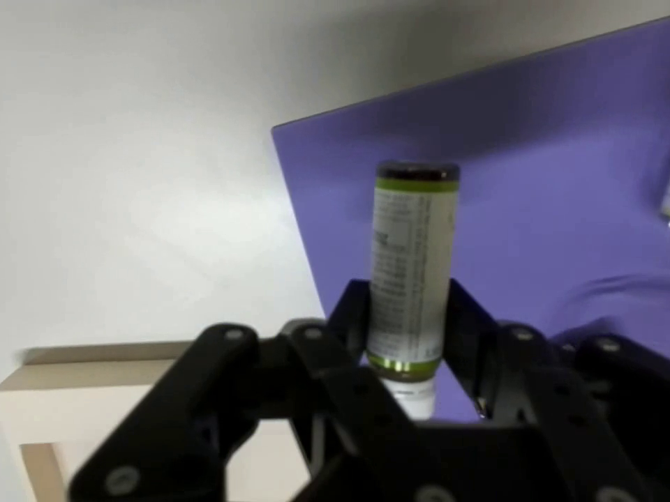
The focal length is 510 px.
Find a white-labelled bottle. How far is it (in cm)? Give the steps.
Pixel: (412, 236)
Opposite edges: (370, 286), (447, 292)
Size in the image = √((447 − 370)² + (292 − 286)²) = 77 px
Actual size ≈ 2.3 cm
Distance from the camera = focal length × actual size ÷ size in the image = 510 × 2.3 ÷ 77 = 15.2 cm
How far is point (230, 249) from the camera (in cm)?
26.5
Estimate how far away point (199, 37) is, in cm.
22.7
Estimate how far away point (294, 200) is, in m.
0.254
